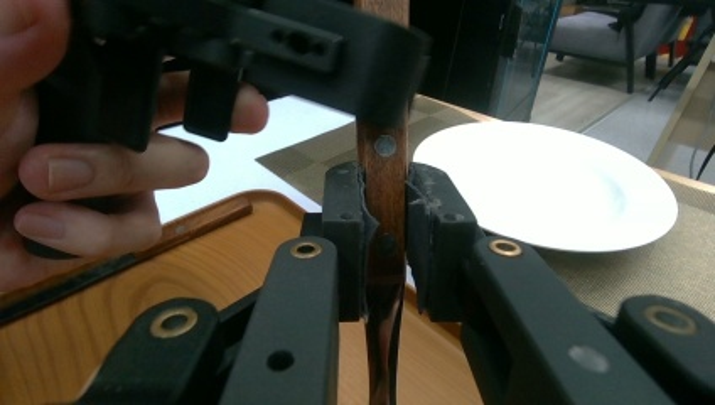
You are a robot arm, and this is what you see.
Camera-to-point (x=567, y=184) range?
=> 13.9 inches
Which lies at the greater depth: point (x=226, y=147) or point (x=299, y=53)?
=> point (x=226, y=147)
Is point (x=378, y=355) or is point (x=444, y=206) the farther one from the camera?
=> point (x=378, y=355)
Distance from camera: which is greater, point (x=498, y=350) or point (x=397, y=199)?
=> point (x=397, y=199)
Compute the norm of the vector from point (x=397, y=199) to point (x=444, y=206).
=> 0.6 inches
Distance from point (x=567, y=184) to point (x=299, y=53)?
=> 13.6 inches
